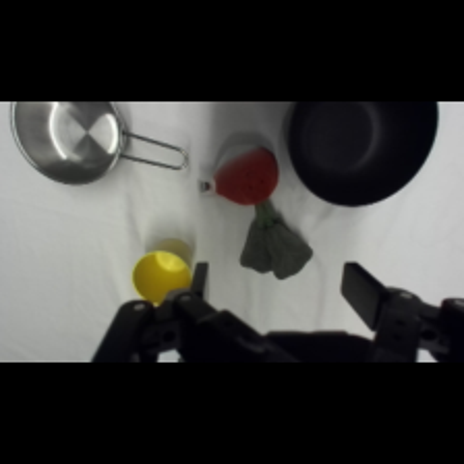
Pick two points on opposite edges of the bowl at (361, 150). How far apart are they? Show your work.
Actual span ~ 16.4 cm
Edge pixels: (291, 154), (427, 154)
Span in the image = 427 - 291 = 136 px
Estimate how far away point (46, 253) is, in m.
0.397
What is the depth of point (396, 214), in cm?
39.0
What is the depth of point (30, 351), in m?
0.452
